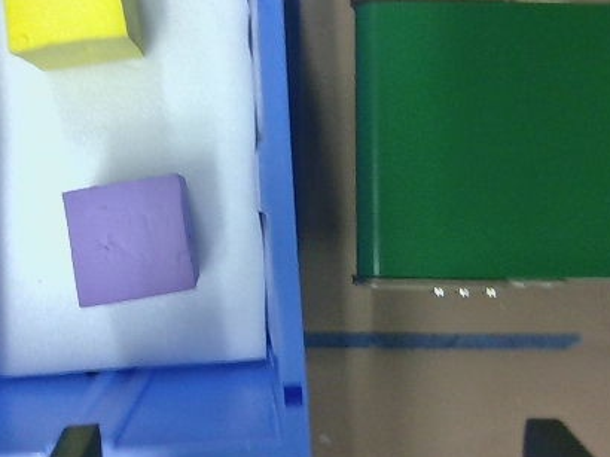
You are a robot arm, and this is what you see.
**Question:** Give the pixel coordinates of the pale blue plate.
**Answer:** I don't see any pale blue plate in this image.

**Question:** What's the camera's distance to the purple block, in centimetres? Tell me briefly.
**Answer:** Close to 36.7 centimeters.

